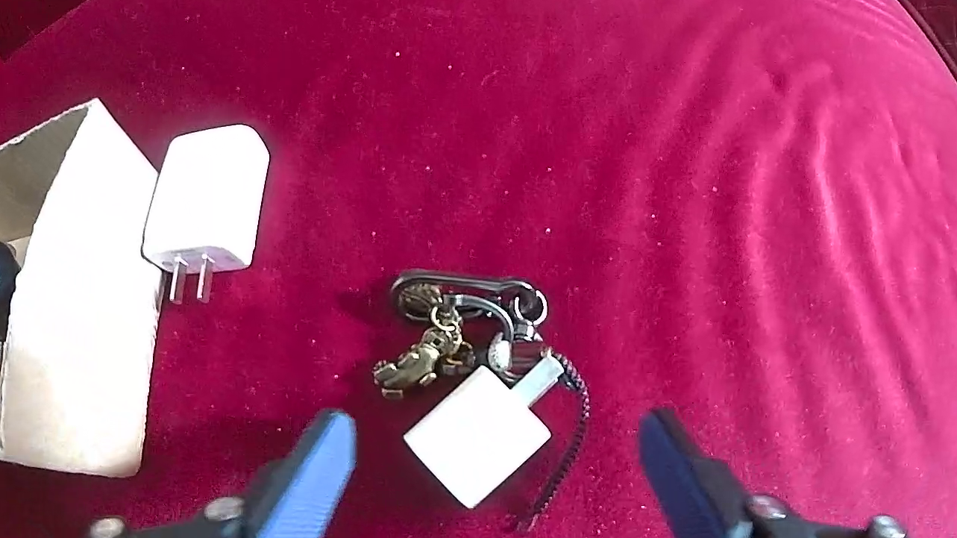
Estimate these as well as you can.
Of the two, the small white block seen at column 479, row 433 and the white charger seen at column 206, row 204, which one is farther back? white charger
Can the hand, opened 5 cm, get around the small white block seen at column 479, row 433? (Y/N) Y.
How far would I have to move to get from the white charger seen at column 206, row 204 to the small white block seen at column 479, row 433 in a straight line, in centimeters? 12.3
